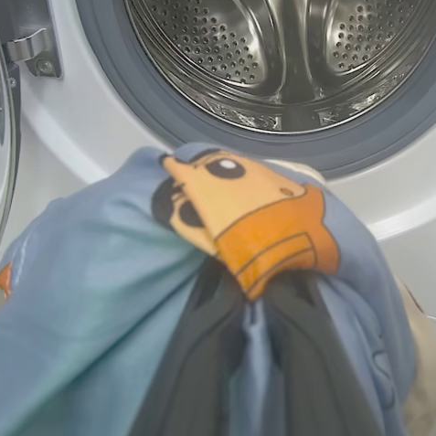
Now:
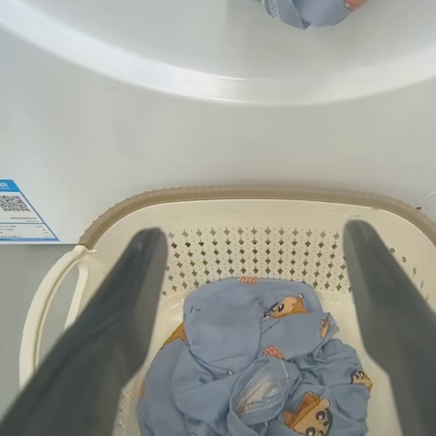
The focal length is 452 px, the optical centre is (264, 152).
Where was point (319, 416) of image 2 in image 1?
out of view
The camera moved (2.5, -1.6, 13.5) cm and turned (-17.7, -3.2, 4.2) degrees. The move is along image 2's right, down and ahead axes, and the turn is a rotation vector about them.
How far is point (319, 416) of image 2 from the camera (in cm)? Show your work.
Same point in image 1: out of view, so can't triangulate
Estimated depth ≈ 34.5 cm
